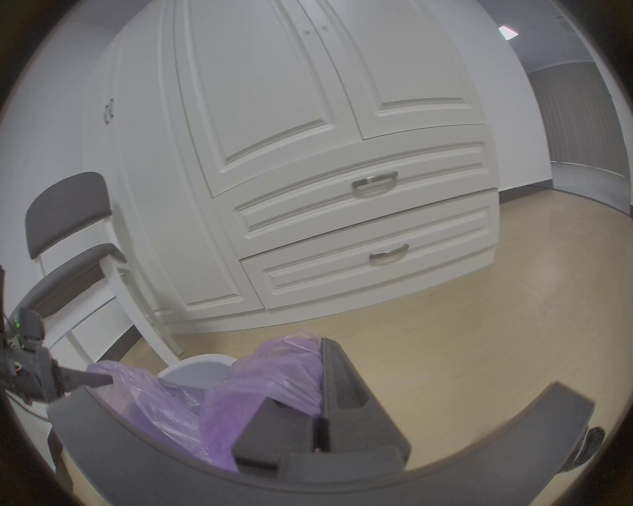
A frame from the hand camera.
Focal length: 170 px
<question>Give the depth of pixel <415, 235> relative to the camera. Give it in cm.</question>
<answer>40.7 cm</answer>
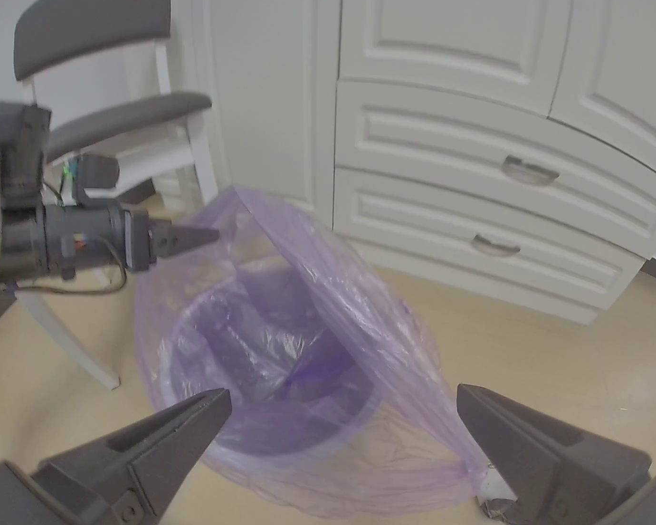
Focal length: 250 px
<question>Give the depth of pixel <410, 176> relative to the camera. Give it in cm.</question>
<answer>47.9 cm</answer>
